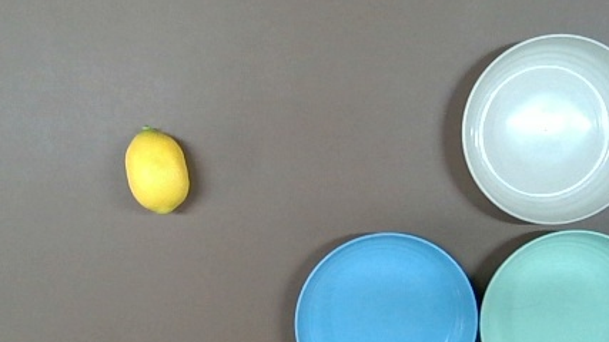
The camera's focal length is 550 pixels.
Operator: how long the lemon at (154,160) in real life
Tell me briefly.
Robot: close to 8.7 cm
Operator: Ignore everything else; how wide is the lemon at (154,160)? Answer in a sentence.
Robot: That'd be about 5.8 cm.
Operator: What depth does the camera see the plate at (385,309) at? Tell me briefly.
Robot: Estimated at 60.9 cm.
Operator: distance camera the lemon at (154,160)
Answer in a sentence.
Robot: That's 54.8 cm.
